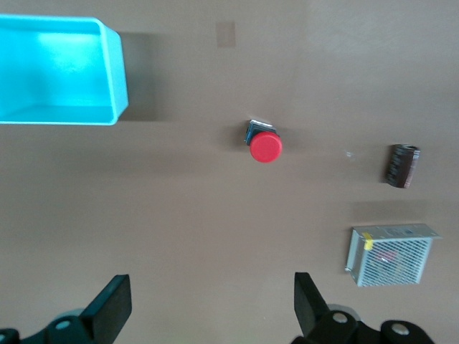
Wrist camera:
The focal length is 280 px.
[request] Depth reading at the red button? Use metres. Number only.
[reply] 0.330
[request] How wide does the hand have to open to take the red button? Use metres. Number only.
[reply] 0.038
